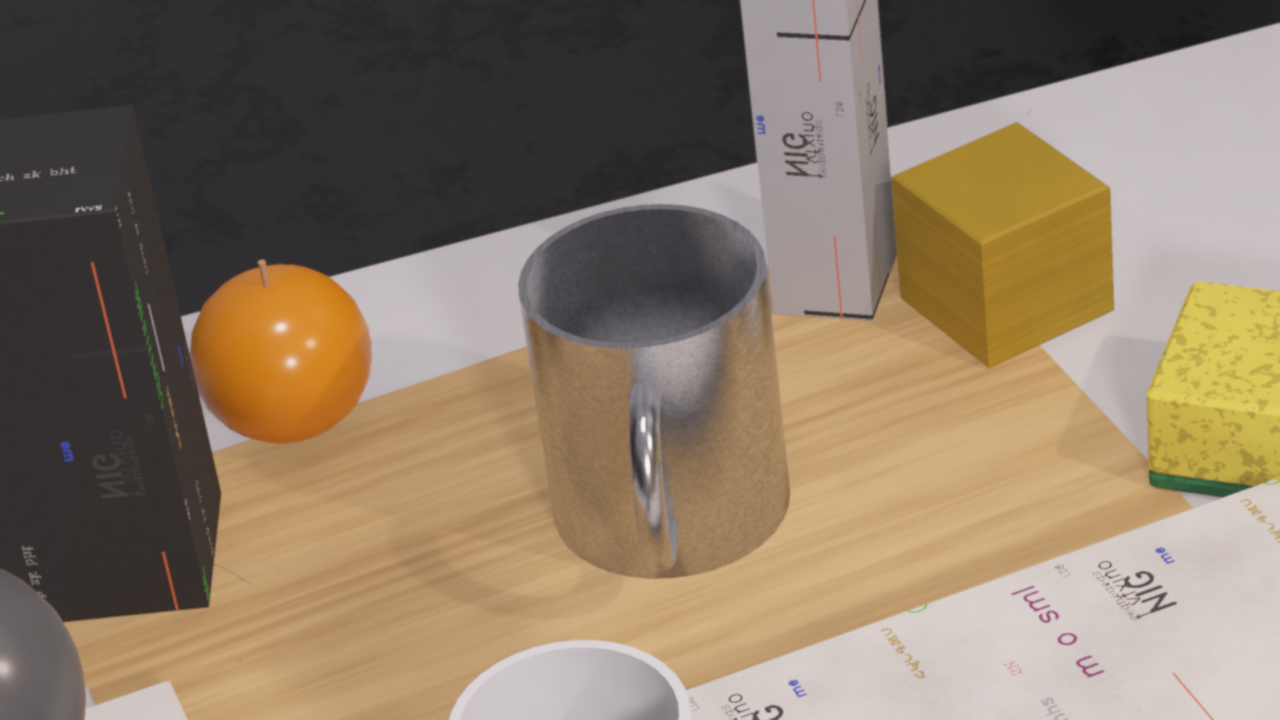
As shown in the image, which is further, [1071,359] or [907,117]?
[907,117]

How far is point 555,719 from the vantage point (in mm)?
988

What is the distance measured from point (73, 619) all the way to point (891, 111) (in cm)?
144.6

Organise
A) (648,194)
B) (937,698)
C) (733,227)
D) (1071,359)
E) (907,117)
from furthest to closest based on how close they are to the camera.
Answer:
(907,117) > (648,194) > (1071,359) > (733,227) > (937,698)

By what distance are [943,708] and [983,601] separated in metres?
0.051

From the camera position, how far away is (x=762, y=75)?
120.8cm

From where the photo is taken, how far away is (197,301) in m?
2.439

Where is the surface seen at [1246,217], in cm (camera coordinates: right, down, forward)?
(22.6, -5.3, 129.0)

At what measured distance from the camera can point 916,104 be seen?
8.348 ft

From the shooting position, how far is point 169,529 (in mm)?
1149

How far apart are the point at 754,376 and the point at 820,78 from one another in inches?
5.08

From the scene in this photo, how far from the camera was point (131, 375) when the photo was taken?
3.645ft

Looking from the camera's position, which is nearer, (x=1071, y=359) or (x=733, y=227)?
(x=733, y=227)

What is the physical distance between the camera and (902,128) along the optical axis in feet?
4.476

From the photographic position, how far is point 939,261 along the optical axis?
123.0 centimetres

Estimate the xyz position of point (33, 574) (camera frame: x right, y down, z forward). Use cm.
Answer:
(-20.3, 7.2, 115.8)

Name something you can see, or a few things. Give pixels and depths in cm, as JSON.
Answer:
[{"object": "mug", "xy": [663, 412], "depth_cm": 111.5}]

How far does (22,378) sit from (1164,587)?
37.0cm
